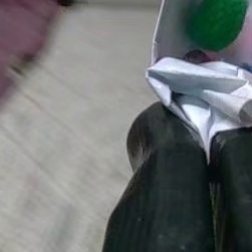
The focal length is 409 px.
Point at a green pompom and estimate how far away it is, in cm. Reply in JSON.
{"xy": [217, 17], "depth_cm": 12.2}
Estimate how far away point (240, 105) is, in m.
0.082
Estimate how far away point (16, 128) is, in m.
0.779
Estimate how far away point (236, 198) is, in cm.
6.7
